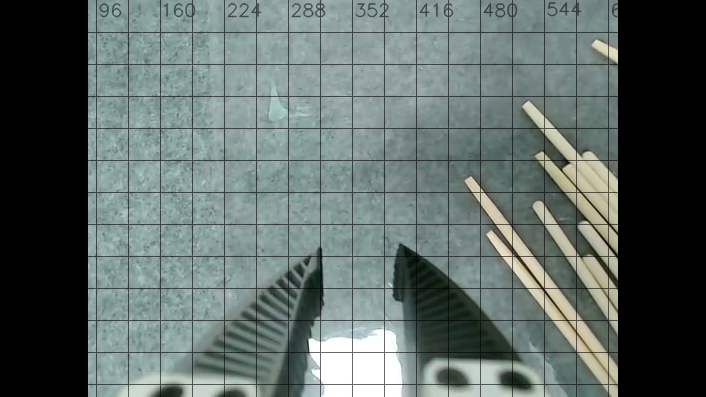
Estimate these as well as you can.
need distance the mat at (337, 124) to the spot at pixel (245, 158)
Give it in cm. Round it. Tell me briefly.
Close to 6 centimetres.
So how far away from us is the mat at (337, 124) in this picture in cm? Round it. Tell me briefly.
22 centimetres or so.
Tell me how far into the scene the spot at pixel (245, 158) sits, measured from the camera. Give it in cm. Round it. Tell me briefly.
Estimated at 23 centimetres.
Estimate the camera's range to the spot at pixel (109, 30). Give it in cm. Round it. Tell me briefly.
Approximately 26 centimetres.
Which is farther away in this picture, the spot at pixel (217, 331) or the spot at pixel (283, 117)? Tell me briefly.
I think the spot at pixel (283, 117).
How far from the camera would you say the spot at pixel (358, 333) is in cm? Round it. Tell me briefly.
I'd say 22 centimetres.
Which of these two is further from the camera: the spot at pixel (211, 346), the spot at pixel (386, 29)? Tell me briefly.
The farther one is the spot at pixel (386, 29).
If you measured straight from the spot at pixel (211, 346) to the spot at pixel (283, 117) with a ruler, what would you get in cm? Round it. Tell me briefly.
Just about 17 centimetres.
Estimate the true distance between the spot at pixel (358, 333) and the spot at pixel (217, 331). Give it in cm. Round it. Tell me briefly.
Best guess: 14 centimetres.
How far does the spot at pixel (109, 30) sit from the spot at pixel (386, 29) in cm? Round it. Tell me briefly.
Somewhere around 20 centimetres.
